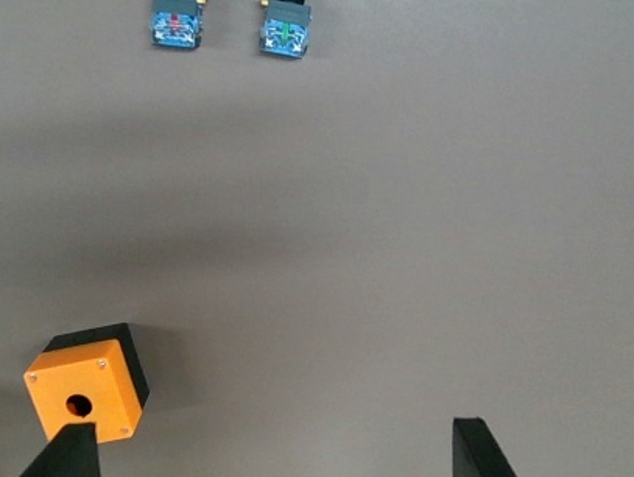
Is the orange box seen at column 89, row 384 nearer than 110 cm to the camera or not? Yes
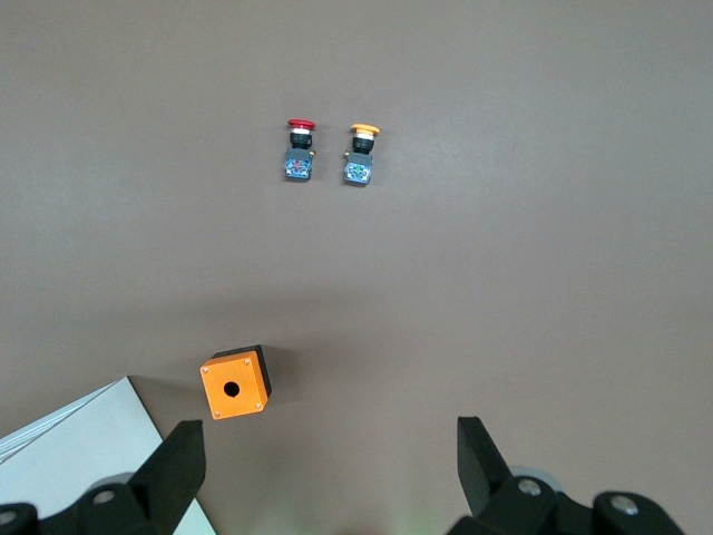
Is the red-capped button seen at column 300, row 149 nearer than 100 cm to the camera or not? Yes
